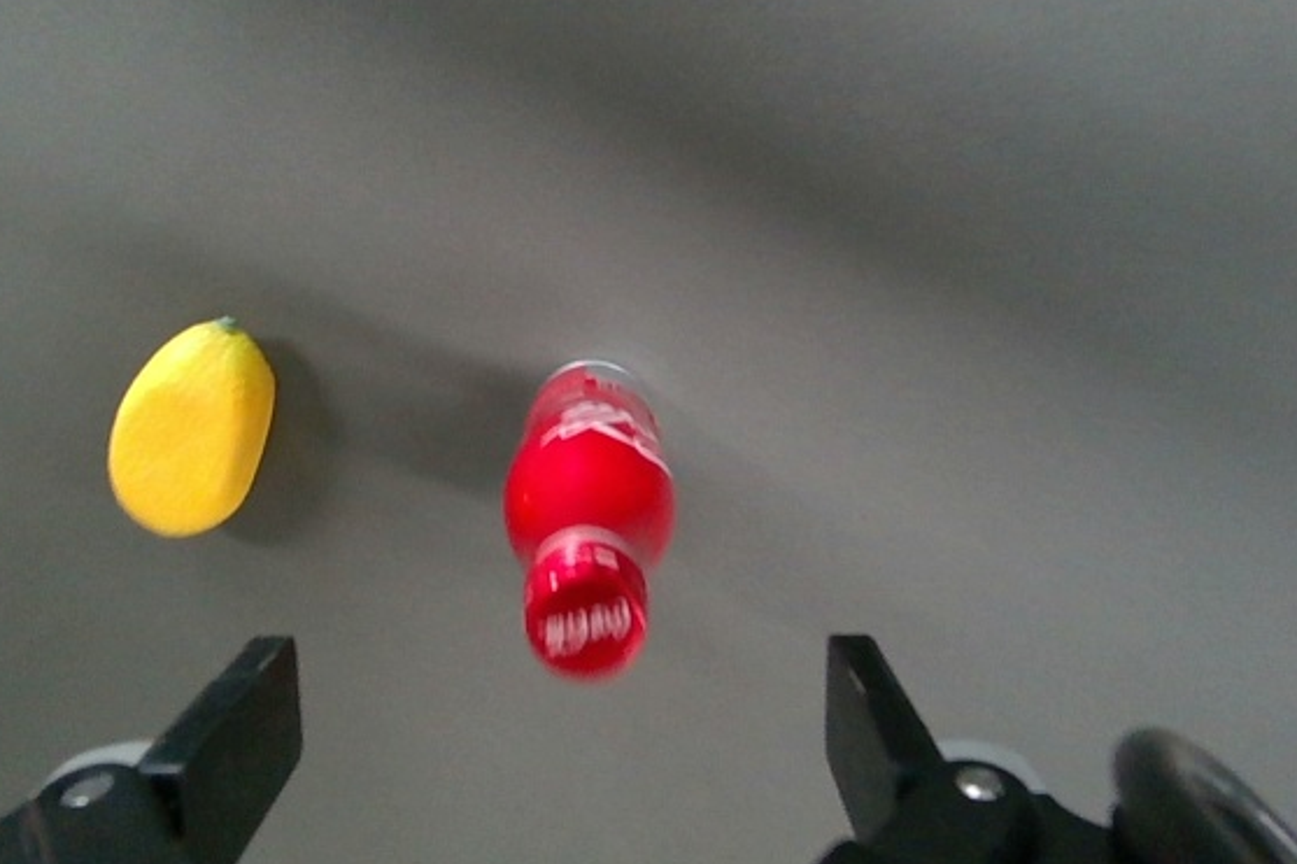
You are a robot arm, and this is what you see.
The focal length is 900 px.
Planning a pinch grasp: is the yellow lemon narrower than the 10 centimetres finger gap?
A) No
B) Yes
B
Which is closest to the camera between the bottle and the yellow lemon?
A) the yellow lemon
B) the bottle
B
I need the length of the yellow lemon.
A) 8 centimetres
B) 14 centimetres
A
